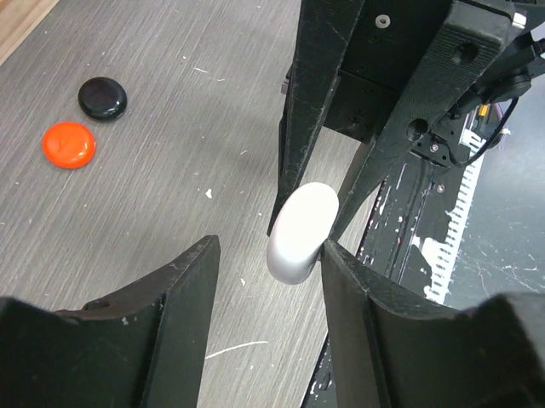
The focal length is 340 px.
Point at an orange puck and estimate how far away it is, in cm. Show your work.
Position in the image: (66, 142)
Opposite edges: (68, 122), (68, 168)
Apparent size = 168 - 122 = 46 px
Actual size ≈ 4.8 cm
Distance from the camera = focal length × actual size / apparent size = 340 × 4.8 / 46 = 35.5 cm
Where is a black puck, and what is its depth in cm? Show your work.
Position in the image: (100, 97)
Opposite edges: (103, 77), (103, 120)
Apparent size = 120 - 77 = 43 px
Actual size ≈ 4.7 cm
Distance from the camera = focal length × actual size / apparent size = 340 × 4.7 / 43 = 37.2 cm
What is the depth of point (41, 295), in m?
0.330
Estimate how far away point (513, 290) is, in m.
0.443
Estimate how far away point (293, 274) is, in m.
0.144
